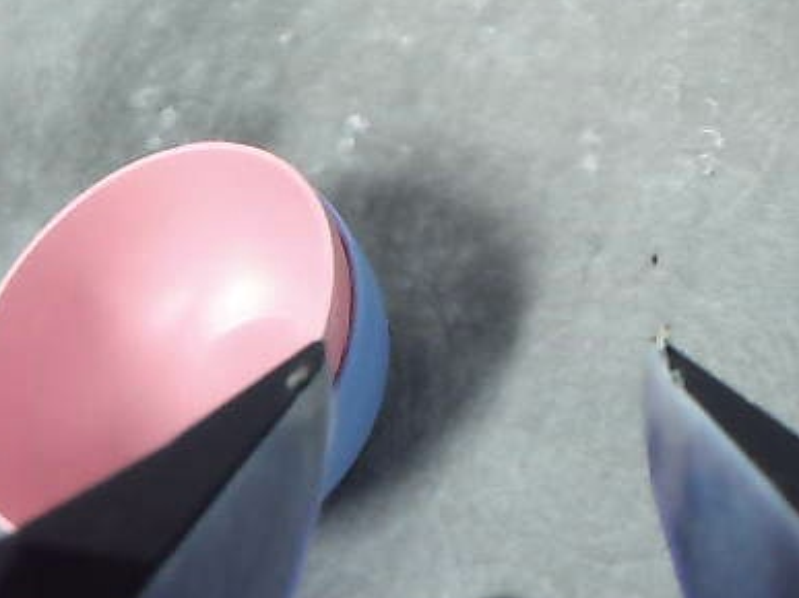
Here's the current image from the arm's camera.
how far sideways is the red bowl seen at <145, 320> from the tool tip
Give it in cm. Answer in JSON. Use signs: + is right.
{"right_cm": -14.4}
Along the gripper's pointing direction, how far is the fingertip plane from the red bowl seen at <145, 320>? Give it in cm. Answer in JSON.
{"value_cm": 23.1}
